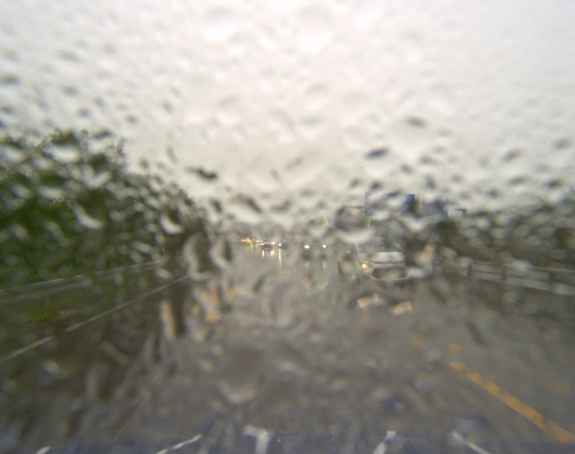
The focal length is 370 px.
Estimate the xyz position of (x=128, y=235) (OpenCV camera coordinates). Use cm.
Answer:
(-999, 53, 2242)

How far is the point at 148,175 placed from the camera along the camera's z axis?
2744cm

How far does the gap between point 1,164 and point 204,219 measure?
40972 mm

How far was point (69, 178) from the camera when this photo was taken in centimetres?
2009

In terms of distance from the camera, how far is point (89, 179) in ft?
74.8

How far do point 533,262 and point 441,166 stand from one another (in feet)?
177

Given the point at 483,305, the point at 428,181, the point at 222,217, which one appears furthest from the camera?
the point at 222,217

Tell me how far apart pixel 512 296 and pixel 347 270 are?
18.4 ft

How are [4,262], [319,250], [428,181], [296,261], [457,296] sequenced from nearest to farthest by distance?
1. [457,296]
2. [4,262]
3. [296,261]
4. [319,250]
5. [428,181]

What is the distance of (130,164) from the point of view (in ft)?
68.9

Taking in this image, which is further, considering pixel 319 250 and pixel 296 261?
pixel 319 250

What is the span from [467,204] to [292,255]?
48.9 metres

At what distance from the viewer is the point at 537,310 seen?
771cm

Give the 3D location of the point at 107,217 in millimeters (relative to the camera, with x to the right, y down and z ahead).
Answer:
(-9376, -503, 18621)

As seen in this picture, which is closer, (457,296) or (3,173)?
(457,296)

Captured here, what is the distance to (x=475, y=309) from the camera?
10080 mm

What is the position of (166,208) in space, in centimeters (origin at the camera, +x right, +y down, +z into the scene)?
(-1036, -154, 3079)

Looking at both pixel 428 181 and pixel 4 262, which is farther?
pixel 428 181

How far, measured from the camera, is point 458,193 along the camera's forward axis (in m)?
69.2

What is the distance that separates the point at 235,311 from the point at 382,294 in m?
5.80

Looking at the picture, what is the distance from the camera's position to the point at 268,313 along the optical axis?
8.45 m

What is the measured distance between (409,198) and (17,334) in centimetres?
6887

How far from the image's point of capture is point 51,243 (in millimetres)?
14104
